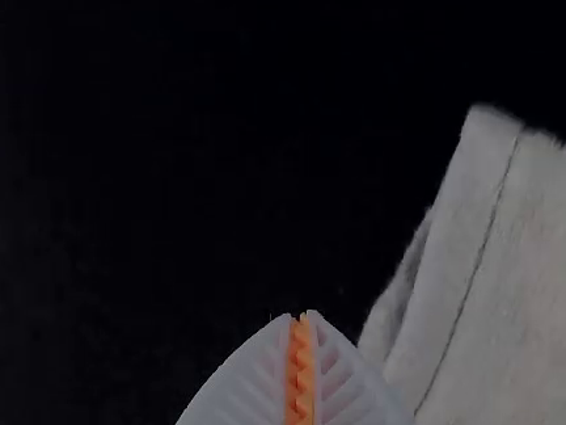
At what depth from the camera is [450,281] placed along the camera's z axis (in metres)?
0.22

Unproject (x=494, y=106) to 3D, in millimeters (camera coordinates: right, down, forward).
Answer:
(68, -34, 224)

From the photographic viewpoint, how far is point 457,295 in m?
0.22

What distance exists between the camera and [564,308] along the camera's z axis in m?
0.20

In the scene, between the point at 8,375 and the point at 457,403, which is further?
the point at 8,375

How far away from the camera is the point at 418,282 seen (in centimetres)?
22.4

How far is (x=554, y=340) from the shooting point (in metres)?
0.20

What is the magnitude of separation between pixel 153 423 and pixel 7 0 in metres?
0.24

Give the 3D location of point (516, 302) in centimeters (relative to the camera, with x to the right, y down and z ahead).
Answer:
(7.1, 2.7, 20.8)

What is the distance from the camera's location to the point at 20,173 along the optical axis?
0.32 meters

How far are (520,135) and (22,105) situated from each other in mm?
230

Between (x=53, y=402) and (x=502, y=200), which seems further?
(x=53, y=402)

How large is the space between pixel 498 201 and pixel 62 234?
179 mm

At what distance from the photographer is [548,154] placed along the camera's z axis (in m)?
0.21

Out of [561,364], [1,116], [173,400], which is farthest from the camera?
[1,116]

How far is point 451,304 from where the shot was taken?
0.714 feet

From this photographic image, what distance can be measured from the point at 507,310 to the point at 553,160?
0.05 meters

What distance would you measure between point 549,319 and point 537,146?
0.05 meters

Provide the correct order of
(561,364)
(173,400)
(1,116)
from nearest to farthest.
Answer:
(561,364) < (173,400) < (1,116)

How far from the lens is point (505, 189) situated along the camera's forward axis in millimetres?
218

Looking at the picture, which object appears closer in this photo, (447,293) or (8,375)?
(447,293)

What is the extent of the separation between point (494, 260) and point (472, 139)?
4.0 cm

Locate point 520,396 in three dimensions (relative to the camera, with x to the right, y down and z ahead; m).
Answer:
(0.071, 0.055, 0.200)
